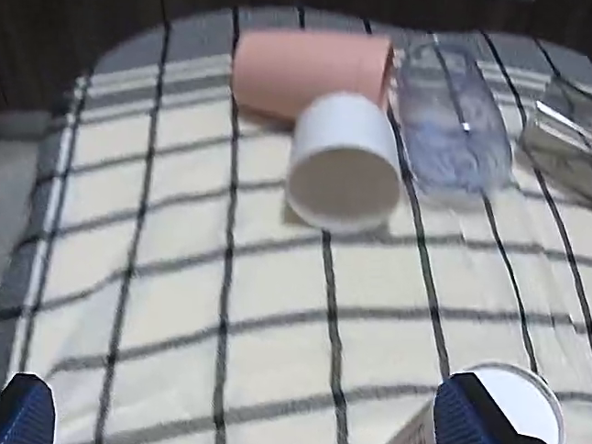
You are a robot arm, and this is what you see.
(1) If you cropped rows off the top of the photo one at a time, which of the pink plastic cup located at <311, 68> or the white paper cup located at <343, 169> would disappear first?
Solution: The pink plastic cup.
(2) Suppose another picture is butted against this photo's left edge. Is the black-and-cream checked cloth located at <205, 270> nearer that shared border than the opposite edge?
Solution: Yes.
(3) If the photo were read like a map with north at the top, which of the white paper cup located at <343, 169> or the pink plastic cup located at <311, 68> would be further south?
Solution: The white paper cup.
